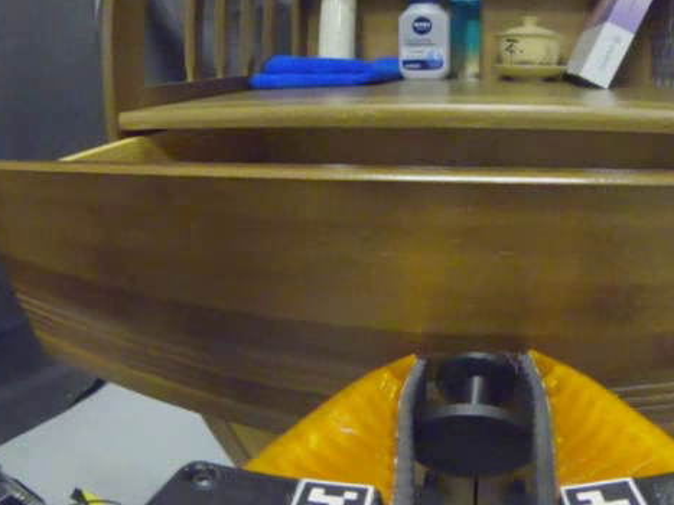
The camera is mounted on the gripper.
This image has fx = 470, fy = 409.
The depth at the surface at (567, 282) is 5.5 inches.
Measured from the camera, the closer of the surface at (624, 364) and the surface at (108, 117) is the surface at (624, 364).
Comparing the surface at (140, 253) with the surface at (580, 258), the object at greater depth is the surface at (140, 253).
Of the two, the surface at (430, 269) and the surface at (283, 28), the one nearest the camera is the surface at (430, 269).
